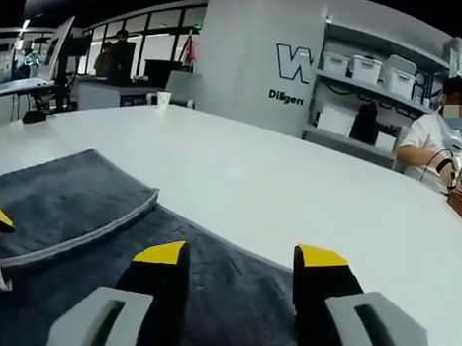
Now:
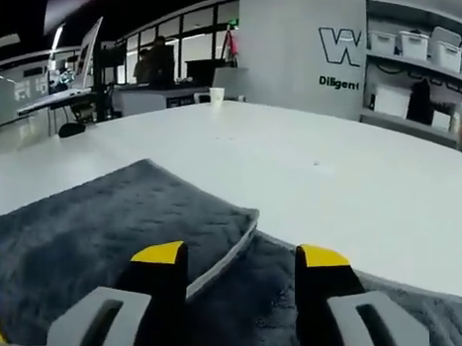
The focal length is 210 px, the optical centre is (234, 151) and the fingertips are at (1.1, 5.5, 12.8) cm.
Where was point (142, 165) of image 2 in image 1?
[89, 153]
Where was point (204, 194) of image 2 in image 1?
[130, 178]
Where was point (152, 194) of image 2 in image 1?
[95, 174]
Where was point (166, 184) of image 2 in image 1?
[105, 168]
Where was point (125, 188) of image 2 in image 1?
[75, 168]
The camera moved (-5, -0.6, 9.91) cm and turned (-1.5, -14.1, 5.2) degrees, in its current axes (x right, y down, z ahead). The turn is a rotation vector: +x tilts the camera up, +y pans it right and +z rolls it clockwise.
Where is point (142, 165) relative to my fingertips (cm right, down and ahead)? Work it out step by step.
Same point in image 1: (89, 153)
Lens distortion: too large to triangulate
Depth by eye: about 30.7 cm
Right of the camera: about -14.3 cm
Down from the camera: about 2.2 cm
From the fingertips = (right, down, depth) - fingertips = (-14.3, 2.2, 30.7) - (1.1, 5.5, 12.8) = (-15.4, -3.3, 17.9) cm
Between the fingers? no
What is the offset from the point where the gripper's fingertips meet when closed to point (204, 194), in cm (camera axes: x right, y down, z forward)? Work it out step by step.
Same point in image 1: (130, 178)
Lens distortion: too large to triangulate
Depth by eye: about 24.7 cm
Right of the camera = (x - centre x) * depth / focal length = (204 - 234) * 24.7 / 210 = -3.5 cm
Down from the camera = (y - centre y) * depth / focal length = (194 - 151) * 24.7 / 210 = 5.1 cm
From the fingertips = (right, down, depth) - fingertips = (-3.5, 5.1, 24.7) - (1.1, 5.5, 12.8) = (-4.6, -0.4, 11.9) cm
Between the fingers? no
